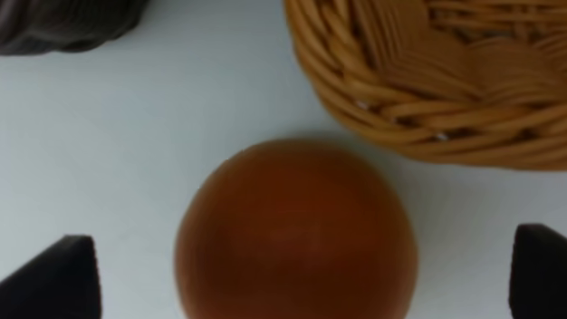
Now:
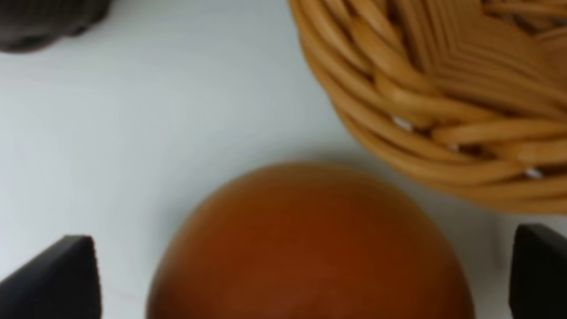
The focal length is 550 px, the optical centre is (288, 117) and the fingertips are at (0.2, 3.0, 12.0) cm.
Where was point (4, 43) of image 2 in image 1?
[65, 45]
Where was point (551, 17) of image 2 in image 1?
[482, 30]
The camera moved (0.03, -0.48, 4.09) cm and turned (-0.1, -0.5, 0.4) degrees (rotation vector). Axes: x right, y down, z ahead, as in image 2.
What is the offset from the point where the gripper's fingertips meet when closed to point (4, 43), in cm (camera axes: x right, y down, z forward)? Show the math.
Match in image 1: (65, 45)
Lens distortion: small
Without the rotation = (65, 45) rotated by (0.1, 0.5, -0.4) degrees = (70, 46)
Parallax in x = 70 − 4 = 66 px
Pixels from centre = 70 − 288 = -218 px
Depth = (focal length × move right − pixels from centre × move ahead) / parallax = (550 × 0.03 − (-218) × 4.09) / 66 = (16.5 − (-891.62)) / 66 = 908.12 / 66 = 13.8 cm
Right of the camera = (x − centre x) × depth / focal length = (4 − 288) × 13.8 / 550 = -7.1 cm
Down from the camera = (y − centre y) × depth / focal length = (43 − 117) × 13.8 / 550 = -1.9 cm
Offset = (right, down, depth) − fingertips = (-7.1, -1.9, 13.8) − (0.2, 3.0, 12.0) = (-7.3, -4.9, 1.8) cm
Between the fingers? no
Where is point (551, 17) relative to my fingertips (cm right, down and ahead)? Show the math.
Match in image 1: (482, 30)
Lens distortion: small
Without the rotation = (482, 30) rotated by (0.1, 0.5, -0.4) degrees = (487, 27)
Parallax in x = 487 − 551 = -64 px
Pixels from centre = 487 − 288 = 199 px
Depth = (focal length × move right − pixels from centre × move ahead) / parallax = (550 × 0.03 − 199 × 4.09) / (-64) = (16.5 − 813.91) / (-64) = -797.41 / (-64) = 12.5 cm
Right of the camera = (x − centre x) × depth / focal length = (551 − 288) × 12.5 / 550 = 6.0 cm
Down from the camera = (y − centre y) × depth / focal length = (17 − 117) × 12.5 / 550 = -2.3 cm
Offset = (right, down, depth) − fingertips = (6.0, -2.3, 12.5) − (0.2, 3.0, 12.0) = (5.8, -5.3, 0.5) cm
Between the fingers? no
